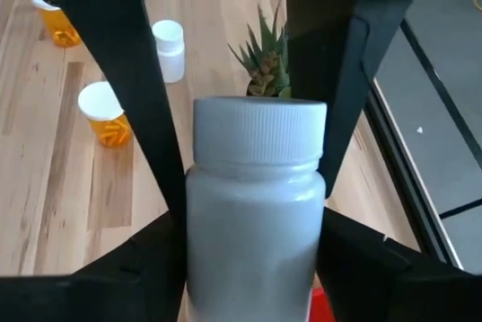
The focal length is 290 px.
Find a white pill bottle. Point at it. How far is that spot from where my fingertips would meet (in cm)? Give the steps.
Where the fingertips would meet: at (254, 211), depth: about 10.9 cm
White pill bottle: at (257, 185), depth: about 6.6 cm
Forward = object depth - fingertip depth = 6.6 - 10.9 = -4.3 cm
Right of the fingertips: about -0.3 cm
Down from the fingertips: about -1.3 cm
Total distance = sqrt(forward^2 + right^2 + down^2) = sqrt((-4.3)^2 + (-0.3)^2 + (-1.3)^2) = 4.5 cm
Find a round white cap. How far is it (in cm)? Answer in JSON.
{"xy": [99, 104], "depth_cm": 28.4}
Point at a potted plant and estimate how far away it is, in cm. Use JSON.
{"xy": [262, 58], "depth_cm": 30.9}
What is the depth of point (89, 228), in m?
0.291
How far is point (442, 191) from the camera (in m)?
1.405
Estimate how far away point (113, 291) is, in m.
0.047
